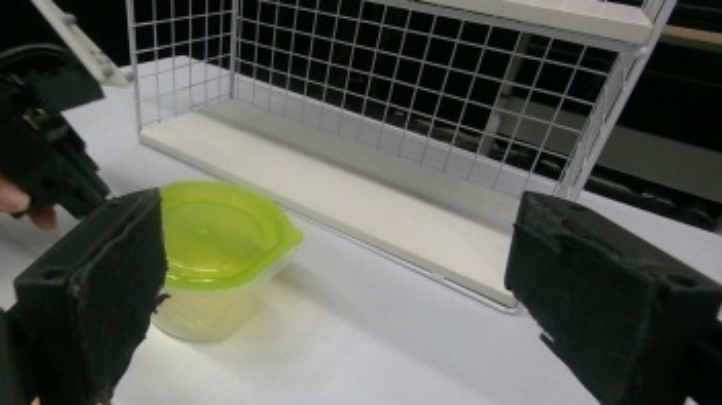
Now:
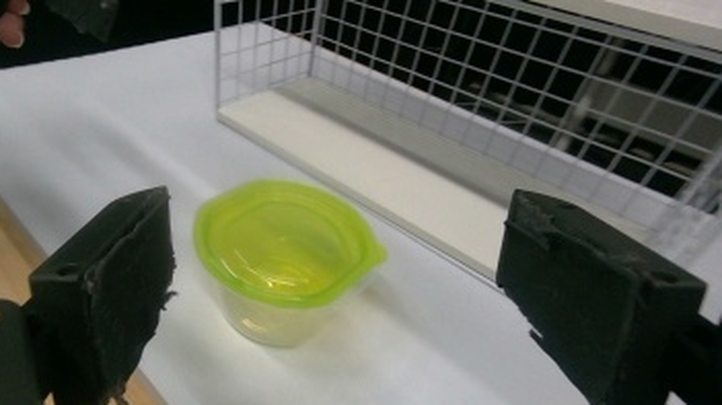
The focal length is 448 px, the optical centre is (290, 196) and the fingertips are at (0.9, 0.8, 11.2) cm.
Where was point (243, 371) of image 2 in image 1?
[171, 369]
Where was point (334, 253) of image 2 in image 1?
[251, 241]
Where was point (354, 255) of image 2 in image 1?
[271, 240]
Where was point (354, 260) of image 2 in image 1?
[271, 244]
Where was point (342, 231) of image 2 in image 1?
[259, 221]
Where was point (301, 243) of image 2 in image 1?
[219, 235]
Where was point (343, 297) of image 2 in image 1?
[264, 280]
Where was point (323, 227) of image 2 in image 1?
[241, 219]
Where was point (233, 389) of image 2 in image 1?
[160, 388]
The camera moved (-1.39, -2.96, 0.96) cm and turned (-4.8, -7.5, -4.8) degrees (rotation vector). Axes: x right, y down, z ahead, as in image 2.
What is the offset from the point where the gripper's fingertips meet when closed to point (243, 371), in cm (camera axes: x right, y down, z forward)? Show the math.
In image 1: (171, 369)
Lens distortion: small
Without the rotation = (171, 369) rotated by (4.8, 7.5, 4.8) degrees = (223, 316)
Parallax in y = 316 - 371 = -55 px
Pixels from centre = 316 - 196 = 120 px
Depth = (focal length · move down - pixels from centre · move ahead) / parallax = (448 · (-2.96) - 120 · 0.96) / (-55) = (-1326.08 - 115.2) / (-55) = -1441.28 / (-55) = 26.2 cm
Right of the camera = (x - centre x) · depth / focal length = (243 - 290) · 26.2 / 448 = -2.7 cm
Down from the camera = (y - centre y) · depth / focal length = (371 - 196) · 26.2 / 448 = 10.2 cm
Offset = (right, down, depth) - fingertips = (-2.7, 10.2, 26.2) - (0.9, 0.8, 11.2) = (-3.6, 9.4, 15.0) cm
Between the fingers? no
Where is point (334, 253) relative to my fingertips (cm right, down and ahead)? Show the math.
In image 1: (251, 241)
Lens distortion: small
Without the rotation = (251, 241) rotated by (4.8, 7.5, 4.8) degrees = (308, 202)
Parallax in y = 202 - 253 = -51 px
Pixels from centre = 202 - 196 = 6 px
Depth = (focal length · move down - pixels from centre · move ahead) / parallax = (448 · (-2.96) - 6 · 0.96) / (-51) = (-1326.08 - 5.76) / (-51) = -1331.84 / (-51) = 26.1 cm
Right of the camera = (x - centre x) · depth / focal length = (334 - 290) · 26.1 / 448 = 2.6 cm
Down from the camera = (y - centre y) · depth / focal length = (253 - 196) · 26.1 / 448 = 3.3 cm
Offset = (right, down, depth) - fingertips = (2.6, 3.3, 26.1) - (0.9, 0.8, 11.2) = (1.7, 2.5, 14.9) cm
Between the fingers? no
